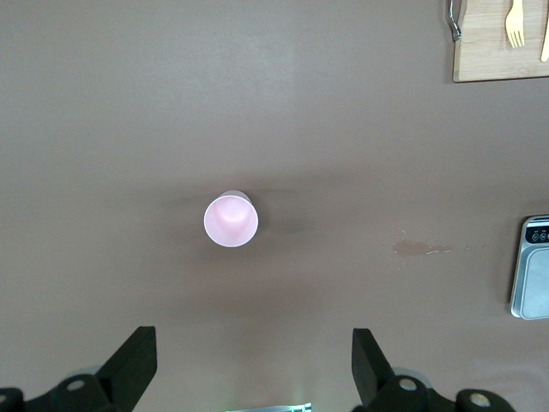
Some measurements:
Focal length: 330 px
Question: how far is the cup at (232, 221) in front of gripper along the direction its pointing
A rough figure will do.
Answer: Approximately 38 centimetres.

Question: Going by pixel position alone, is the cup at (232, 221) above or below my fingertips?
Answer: Above.

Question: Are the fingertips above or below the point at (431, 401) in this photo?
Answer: Above.

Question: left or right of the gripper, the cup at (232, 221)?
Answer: left

